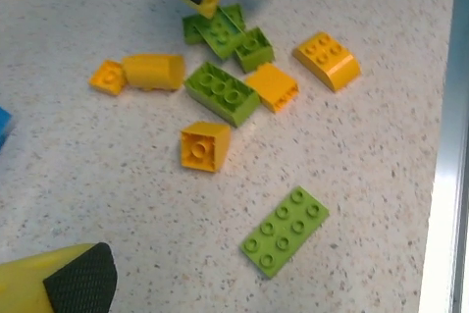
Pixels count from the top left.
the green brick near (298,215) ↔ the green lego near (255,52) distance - 15.7 cm
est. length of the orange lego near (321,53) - 5.5 cm
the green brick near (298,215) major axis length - 6.2 cm
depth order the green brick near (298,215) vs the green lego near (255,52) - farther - the green lego
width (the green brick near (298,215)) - 3.2 cm
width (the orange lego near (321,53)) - 3.5 cm
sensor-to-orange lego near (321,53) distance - 34.7 cm
